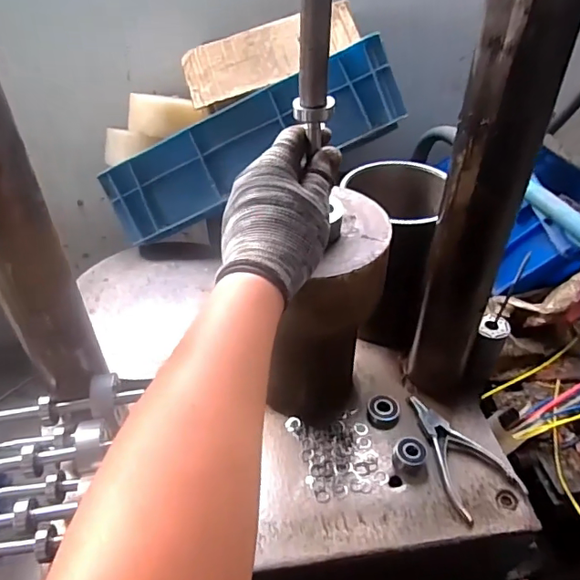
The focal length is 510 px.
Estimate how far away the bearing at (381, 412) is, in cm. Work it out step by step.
Opposite edges: (383, 395), (383, 430)
Real span parallel to the image plane: about 3.8 cm
Span in the image = 430 - 395 = 35 px
Depth = focal length * real span / span in the image = 510 * 3.8 / 35 = 55.4 cm
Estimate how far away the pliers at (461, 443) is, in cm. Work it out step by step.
Opposite edges: (408, 400), (473, 522)
Real span parallel to the image plane: about 14.0 cm
Span in the image = sqrt((473 - 408)^2 + (522 - 400)^2) = 138 px
Depth = focal length * real span / span in the image = 510 * 14.0 / 138 = 51.7 cm
